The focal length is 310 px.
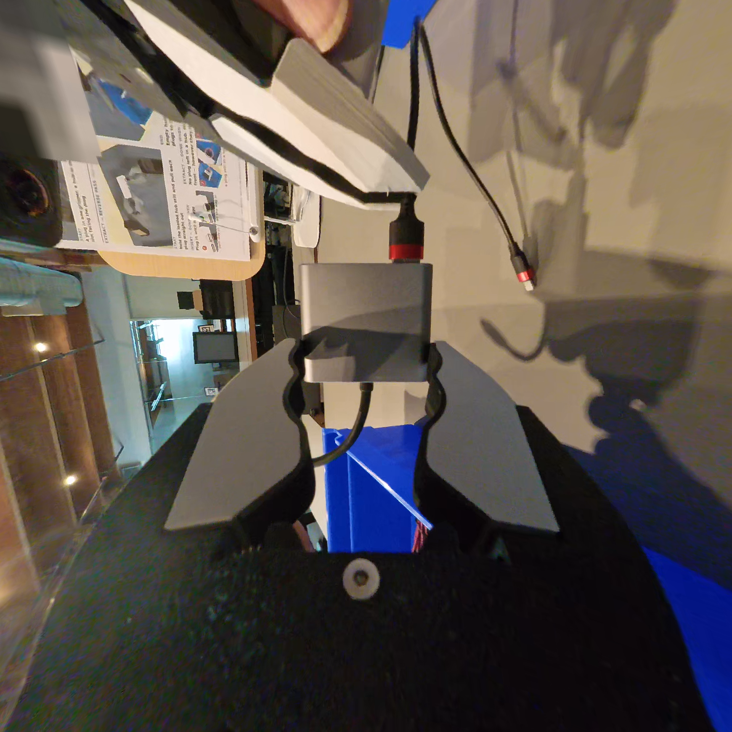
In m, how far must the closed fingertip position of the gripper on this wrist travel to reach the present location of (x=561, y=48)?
0.207

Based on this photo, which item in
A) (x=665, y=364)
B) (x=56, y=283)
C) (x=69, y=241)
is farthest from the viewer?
(x=56, y=283)

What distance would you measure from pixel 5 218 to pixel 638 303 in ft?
0.887

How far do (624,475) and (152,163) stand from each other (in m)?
0.607

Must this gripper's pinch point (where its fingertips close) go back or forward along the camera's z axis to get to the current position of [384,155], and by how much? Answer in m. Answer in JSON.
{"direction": "back", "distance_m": 0.044}

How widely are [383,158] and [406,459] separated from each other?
0.208 m

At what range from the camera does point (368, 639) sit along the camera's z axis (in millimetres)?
43

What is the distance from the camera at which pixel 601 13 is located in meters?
0.157

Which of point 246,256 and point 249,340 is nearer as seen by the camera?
point 246,256

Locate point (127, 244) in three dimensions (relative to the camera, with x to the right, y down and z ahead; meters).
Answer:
(-0.350, -0.178, 0.449)

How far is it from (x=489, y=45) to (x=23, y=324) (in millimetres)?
5934

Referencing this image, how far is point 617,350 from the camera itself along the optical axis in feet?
0.545

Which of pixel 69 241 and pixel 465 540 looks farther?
pixel 69 241

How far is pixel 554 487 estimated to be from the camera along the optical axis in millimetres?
68

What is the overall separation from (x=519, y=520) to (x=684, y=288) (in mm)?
154

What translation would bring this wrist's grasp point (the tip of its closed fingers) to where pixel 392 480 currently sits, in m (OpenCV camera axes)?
(0.018, 0.088, 0.065)

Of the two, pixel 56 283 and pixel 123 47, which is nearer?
pixel 123 47

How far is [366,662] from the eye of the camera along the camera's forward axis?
41 millimetres

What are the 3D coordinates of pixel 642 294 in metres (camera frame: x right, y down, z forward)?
(0.139, -0.036, 0.154)

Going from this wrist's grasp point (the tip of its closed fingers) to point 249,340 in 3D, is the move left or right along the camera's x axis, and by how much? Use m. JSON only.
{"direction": "left", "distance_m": 0.674}

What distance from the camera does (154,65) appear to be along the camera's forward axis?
105 mm

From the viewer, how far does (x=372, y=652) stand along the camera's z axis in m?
0.042

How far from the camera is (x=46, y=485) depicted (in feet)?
14.255

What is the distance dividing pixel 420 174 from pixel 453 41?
236mm

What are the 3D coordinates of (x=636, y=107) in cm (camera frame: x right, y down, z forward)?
(13.1, -12.5, 14.9)

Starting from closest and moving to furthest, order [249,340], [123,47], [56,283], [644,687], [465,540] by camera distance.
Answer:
[644,687] → [465,540] → [123,47] → [249,340] → [56,283]

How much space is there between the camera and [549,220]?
0.626ft
